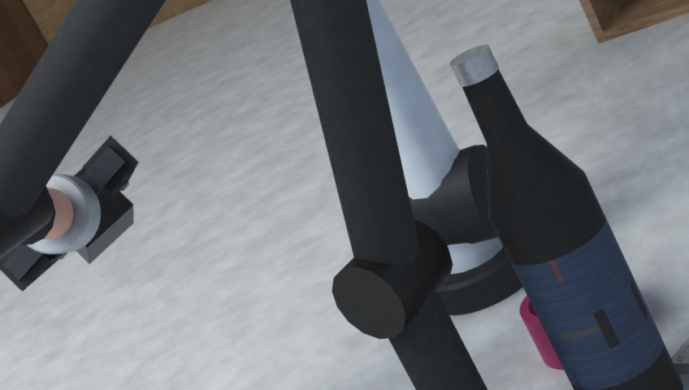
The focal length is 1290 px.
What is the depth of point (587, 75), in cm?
177.8
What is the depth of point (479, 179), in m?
1.25
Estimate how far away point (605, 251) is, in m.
0.92
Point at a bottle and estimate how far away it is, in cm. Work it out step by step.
Position in the image: (562, 246)
Edges: (506, 252), (600, 207)
Size in the image = √((600 - 506)² + (252 - 207)²) = 104 px
Real size ≈ 7.4 cm
Distance = focal length · real size / size in the image = 1290 · 7.4 / 104 = 91.8 cm
